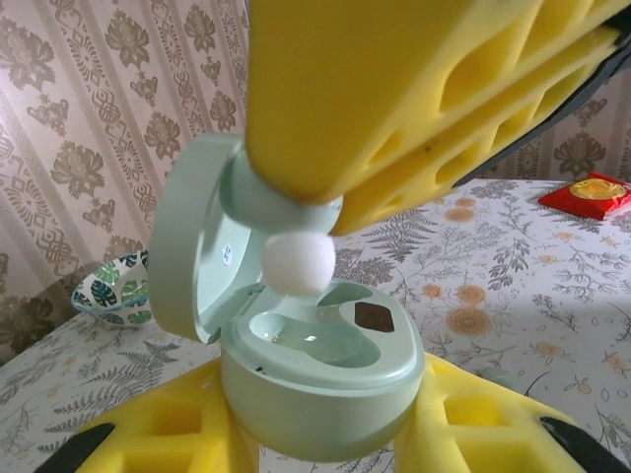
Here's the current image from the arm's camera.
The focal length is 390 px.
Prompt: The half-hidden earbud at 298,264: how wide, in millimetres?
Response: 12 millimetres

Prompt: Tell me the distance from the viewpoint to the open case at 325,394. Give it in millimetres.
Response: 57 millimetres

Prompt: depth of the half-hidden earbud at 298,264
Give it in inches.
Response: 2.4 inches

